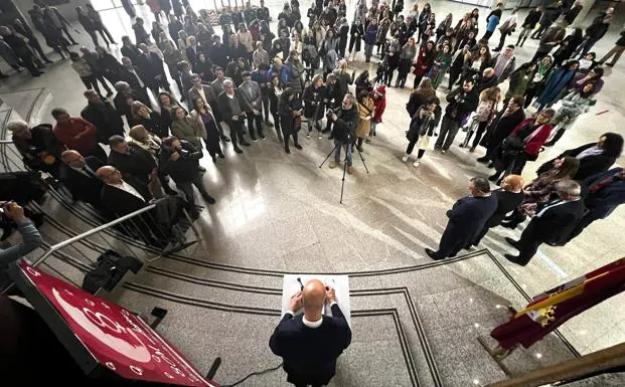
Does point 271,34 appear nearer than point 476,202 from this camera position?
No

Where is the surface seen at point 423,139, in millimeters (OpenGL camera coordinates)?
(2365, 1161, -5750)

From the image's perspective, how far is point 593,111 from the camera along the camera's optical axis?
798 centimetres

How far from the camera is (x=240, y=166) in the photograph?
20.3 ft

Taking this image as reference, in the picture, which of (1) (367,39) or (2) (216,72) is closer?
(2) (216,72)

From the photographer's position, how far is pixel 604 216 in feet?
13.9

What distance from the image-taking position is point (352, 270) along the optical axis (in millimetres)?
4172

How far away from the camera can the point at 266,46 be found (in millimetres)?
9234

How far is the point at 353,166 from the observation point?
6.26m

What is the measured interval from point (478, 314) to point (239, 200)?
14.2 ft

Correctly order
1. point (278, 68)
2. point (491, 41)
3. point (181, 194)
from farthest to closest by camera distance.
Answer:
point (491, 41), point (278, 68), point (181, 194)

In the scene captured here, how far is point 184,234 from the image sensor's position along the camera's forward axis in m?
4.59

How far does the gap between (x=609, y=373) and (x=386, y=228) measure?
3642mm

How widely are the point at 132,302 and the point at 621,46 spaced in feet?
52.1

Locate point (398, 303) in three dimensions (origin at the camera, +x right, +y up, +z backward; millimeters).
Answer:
(1153, -1479, -3629)

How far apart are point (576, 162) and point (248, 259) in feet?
16.8

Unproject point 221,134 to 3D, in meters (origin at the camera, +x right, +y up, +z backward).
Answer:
(-2.25, 1.47, -6.68)

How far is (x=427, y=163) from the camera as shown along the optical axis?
630 centimetres

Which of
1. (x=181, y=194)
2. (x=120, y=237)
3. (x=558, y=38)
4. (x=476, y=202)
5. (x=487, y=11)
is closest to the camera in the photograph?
(x=476, y=202)

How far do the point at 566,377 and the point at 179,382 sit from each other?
220 cm

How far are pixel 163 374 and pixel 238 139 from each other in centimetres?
584

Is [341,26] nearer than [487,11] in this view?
Yes

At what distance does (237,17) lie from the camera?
36.3ft
